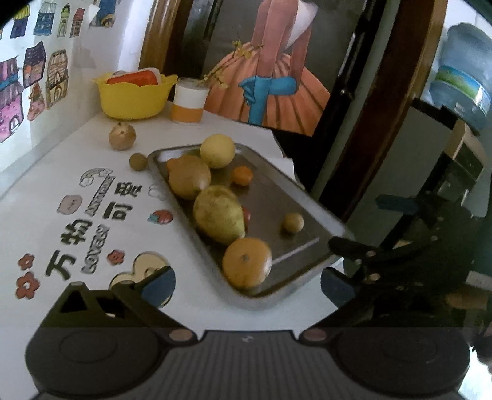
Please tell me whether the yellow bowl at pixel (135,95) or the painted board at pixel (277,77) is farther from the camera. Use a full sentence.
Seen from the camera, of the yellow bowl at pixel (135,95) and the painted board at pixel (277,77) the further one is the painted board.
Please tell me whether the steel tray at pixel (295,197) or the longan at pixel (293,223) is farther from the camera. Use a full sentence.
Seen from the camera, of the steel tray at pixel (295,197) and the longan at pixel (293,223) the further one is the steel tray.
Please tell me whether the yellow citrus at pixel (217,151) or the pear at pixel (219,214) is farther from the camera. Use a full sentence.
Seen from the camera, of the yellow citrus at pixel (217,151) and the pear at pixel (219,214) the further one is the yellow citrus.
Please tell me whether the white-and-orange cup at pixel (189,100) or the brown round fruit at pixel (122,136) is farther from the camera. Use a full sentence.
Seen from the camera, of the white-and-orange cup at pixel (189,100) and the brown round fruit at pixel (122,136) the further one is the white-and-orange cup.
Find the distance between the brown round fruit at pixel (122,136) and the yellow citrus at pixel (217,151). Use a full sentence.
The distance separating the brown round fruit at pixel (122,136) and the yellow citrus at pixel (217,151) is roughly 6.7 in.
